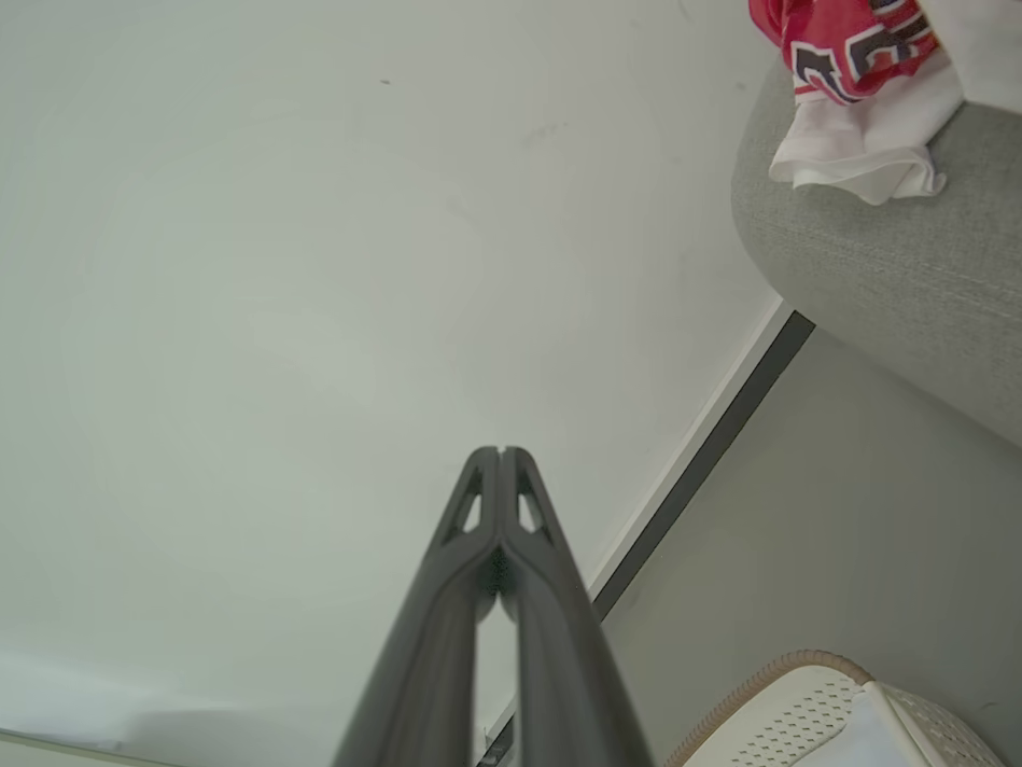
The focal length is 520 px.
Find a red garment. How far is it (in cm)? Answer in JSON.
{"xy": [855, 41], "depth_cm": 18.2}
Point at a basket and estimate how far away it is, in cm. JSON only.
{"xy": [779, 717], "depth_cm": 45.2}
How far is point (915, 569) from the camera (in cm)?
48.1
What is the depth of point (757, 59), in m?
0.522
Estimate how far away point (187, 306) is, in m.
0.610
